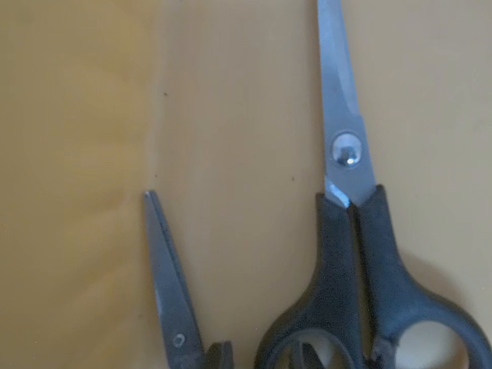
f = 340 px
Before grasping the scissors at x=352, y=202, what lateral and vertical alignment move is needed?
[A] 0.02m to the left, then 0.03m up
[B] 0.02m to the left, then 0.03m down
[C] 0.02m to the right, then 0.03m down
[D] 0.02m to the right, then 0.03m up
[D]

